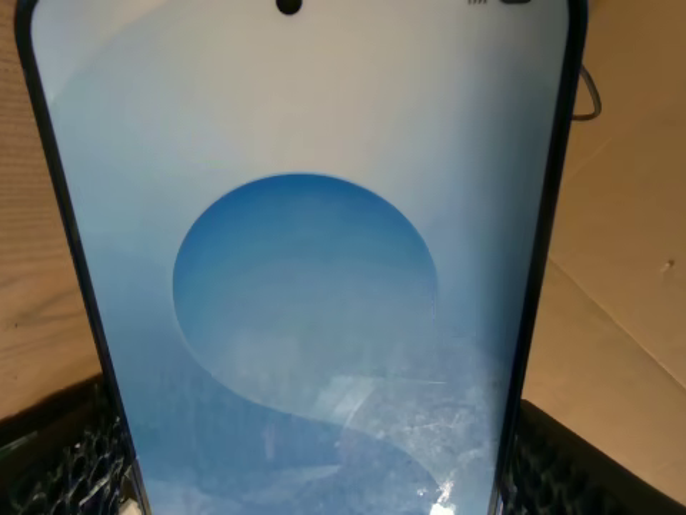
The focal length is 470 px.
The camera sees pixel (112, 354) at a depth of 0.08 m.
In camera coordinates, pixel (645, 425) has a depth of 0.76 m.
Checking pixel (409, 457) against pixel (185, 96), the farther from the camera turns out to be pixel (409, 457).
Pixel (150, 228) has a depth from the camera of 0.07 m.
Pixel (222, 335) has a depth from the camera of 0.08 m.
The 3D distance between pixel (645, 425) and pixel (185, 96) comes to 0.91 m.
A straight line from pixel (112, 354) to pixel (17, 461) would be 0.02 m long.
